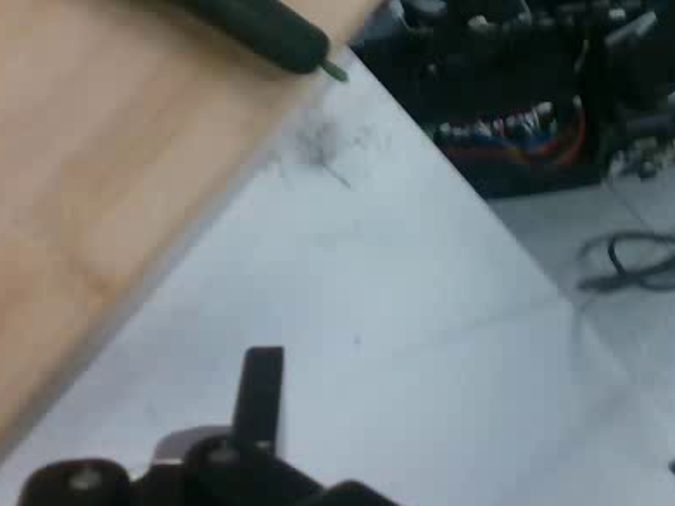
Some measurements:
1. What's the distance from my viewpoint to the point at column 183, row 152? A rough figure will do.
38 centimeters
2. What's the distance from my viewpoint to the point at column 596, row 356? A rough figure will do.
39 centimeters
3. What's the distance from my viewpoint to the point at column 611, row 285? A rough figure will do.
113 centimeters
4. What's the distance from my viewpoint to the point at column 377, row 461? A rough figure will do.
39 centimeters
